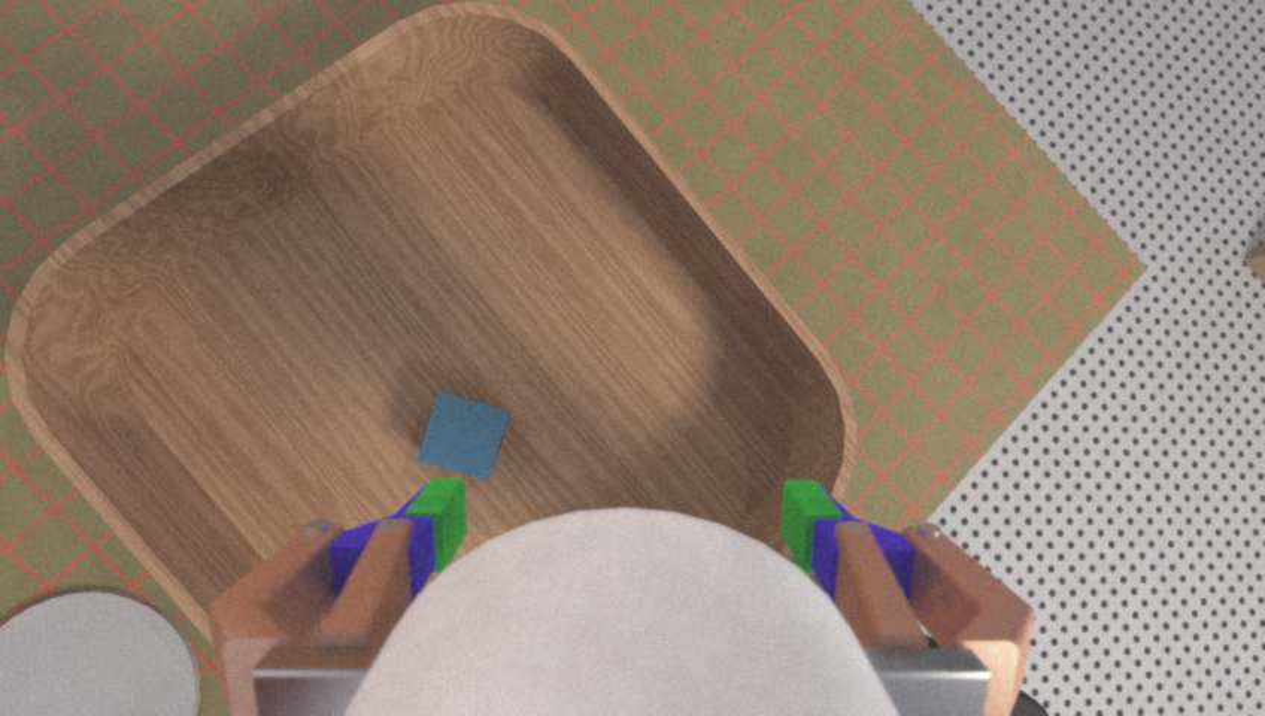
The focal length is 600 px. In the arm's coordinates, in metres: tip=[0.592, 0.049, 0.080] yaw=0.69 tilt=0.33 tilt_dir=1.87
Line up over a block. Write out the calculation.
Block: at (464, 436)
Going straight down, the gripper lands at: (583, 455)
Error right in the image ≈ -0.059 m
Error up in the image ≈ 0.011 m
Image right, in the arm's axes = (cos(yaw), sin(yaw)) = (cos(0.69), sin(0.69)) = (0.771, 0.637)
Image up, in the arm's axes = (-sin(yaw), cos(yaw)) = (-0.637, 0.771)
Move = error right × image right + error up × image up = -0.059 × (0.771, 0.637) + 0.011 × (-0.637, 0.771) = (-0.052, -0.029) m
New position = tip + move = (0.592, 0.049) + (-0.052, -0.029) = (0.540, 0.020) m
Distance to move = √((-0.052)² + (-0.029)²) = 0.060 m
Lined up already (within 0.02 m)? 0.060 ≥ 0.02, so no
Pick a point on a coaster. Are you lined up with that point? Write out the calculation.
Coaster: at (96, 660)
Going straight down, the gripper lands at: (583, 455)
Error right in the image ≈ -0.230 m
Error up in the image ≈ -0.096 m
Image right, in the arm's axes = (cos(yaw), sin(yaw)) = (cos(0.69), sin(0.69)) = (0.771, 0.637)
Image up, in the arm's axes = (-sin(yaw), cos(yaw)) = (-0.637, 0.771)
Move = error right × image right + error up × image up = -0.230 × (0.771, 0.637) + (-0.096) × (-0.637, 0.771) = (-0.116, -0.221) m
New position = tip + move = (0.592, 0.049) + (-0.116, -0.221) = (0.476, -0.172) m
Distance to move = √((-0.116)² + (-0.221)²) = 0.250 m
Lined up (within 0.02 m)? 0.250 ≥ 0.02, so no
